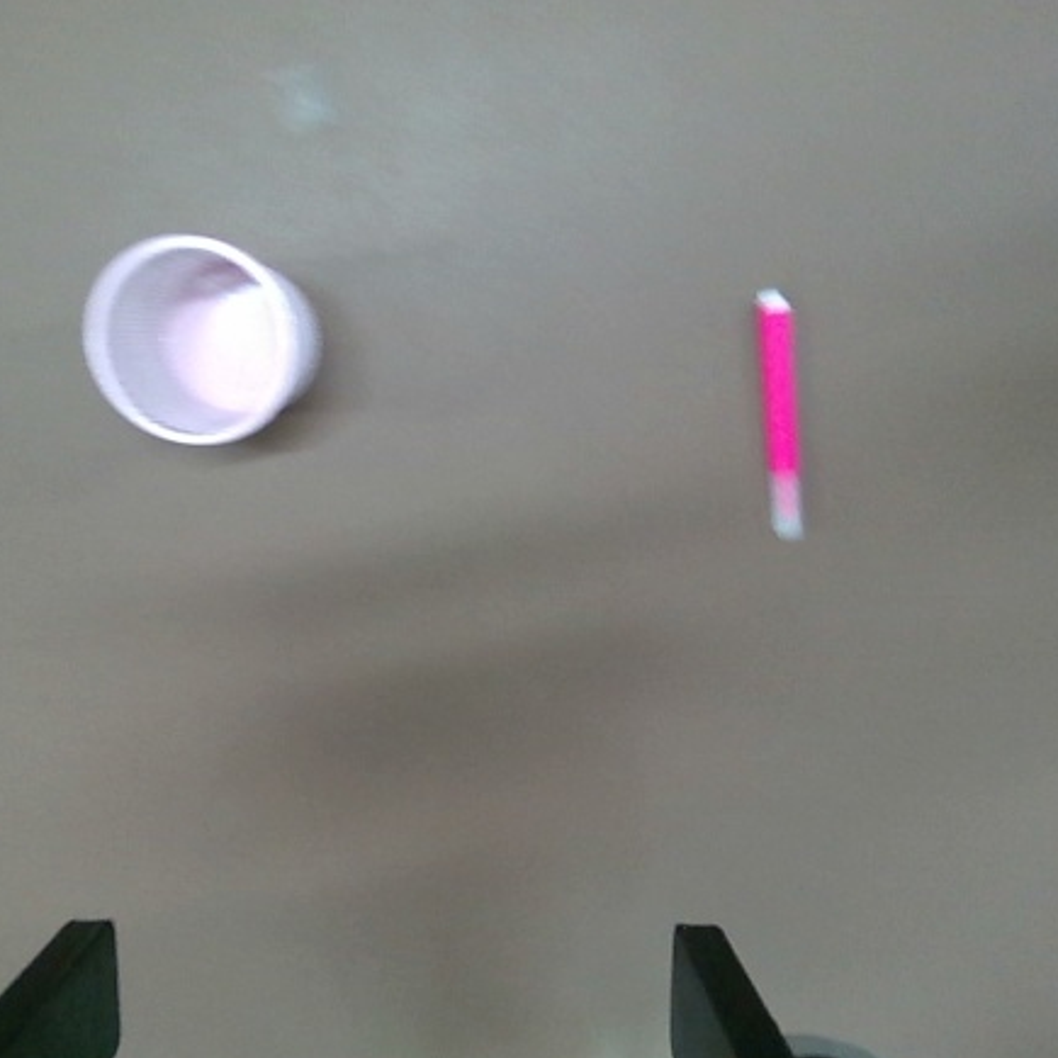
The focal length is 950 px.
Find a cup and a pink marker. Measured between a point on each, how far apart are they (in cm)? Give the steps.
Cup: pixel (198, 336), depth ≈ 48.6 cm
Pink marker: pixel (777, 322), depth ≈ 49.4 cm
Offset across the image ≈ 30.2 cm
Depth offset = 49.4 − 48.6 = 0.8 cm
Distance = √(offset across the image² + depth offset²) = √(30.2² + 0.8²) = 30.2 cm
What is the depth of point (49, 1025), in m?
0.125
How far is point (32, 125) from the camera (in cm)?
46.4
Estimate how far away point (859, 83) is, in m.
0.466
